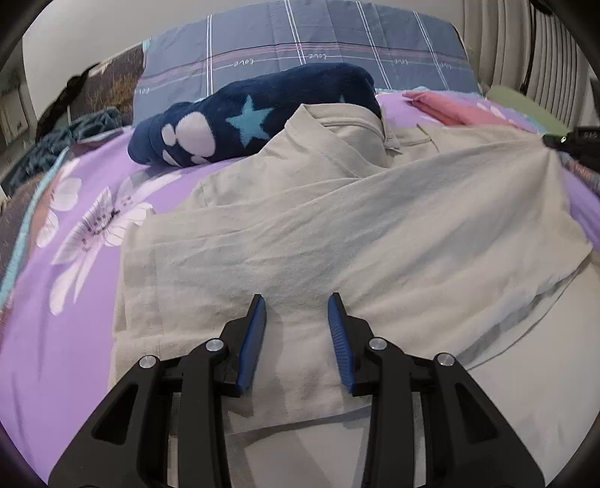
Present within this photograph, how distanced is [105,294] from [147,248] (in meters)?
0.062

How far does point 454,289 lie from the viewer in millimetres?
110

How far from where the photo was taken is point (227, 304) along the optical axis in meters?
0.114

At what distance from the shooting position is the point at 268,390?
8.6 cm

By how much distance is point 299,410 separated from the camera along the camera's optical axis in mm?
81

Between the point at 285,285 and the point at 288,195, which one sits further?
the point at 288,195

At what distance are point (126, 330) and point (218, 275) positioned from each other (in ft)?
0.224

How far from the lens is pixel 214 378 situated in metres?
0.064

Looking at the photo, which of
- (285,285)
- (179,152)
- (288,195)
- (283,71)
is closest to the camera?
(285,285)

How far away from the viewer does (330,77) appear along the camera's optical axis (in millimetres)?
173

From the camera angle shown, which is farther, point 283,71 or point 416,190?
point 283,71

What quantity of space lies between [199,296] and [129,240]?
8.1 centimetres

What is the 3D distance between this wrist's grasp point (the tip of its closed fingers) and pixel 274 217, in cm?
5.4

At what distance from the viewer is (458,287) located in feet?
0.362

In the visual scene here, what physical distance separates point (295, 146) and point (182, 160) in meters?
0.189

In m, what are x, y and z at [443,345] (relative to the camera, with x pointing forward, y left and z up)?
(0.090, -0.073, -0.050)

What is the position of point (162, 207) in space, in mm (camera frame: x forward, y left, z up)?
(189, 127, 34)

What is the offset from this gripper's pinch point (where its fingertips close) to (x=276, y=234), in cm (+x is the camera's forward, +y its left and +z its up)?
(0.5, 1.2, 4.1)

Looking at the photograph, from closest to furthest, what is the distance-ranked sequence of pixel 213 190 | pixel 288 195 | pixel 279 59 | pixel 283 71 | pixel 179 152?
pixel 288 195 → pixel 213 190 → pixel 283 71 → pixel 179 152 → pixel 279 59

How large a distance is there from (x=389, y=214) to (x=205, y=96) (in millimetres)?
682

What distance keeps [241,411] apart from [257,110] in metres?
0.241

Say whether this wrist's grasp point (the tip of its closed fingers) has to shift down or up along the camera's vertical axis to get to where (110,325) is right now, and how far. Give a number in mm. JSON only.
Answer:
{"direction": "down", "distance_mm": 21}

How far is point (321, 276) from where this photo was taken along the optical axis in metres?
0.122

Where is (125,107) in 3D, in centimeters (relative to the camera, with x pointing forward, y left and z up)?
(58.8, 67.0, 53.1)

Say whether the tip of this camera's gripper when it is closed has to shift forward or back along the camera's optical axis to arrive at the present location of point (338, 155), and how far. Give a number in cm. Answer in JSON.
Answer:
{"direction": "forward", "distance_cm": 2.7}

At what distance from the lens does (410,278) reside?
0.117 meters

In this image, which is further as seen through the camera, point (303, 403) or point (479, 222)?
point (479, 222)
